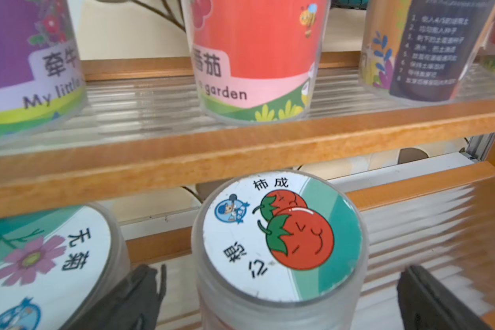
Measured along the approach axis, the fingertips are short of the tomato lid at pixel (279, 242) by 2.2 cm.
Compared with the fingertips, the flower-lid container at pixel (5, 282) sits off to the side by 10.2 cm to the left.
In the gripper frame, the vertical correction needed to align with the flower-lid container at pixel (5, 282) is 0.3 cm down.
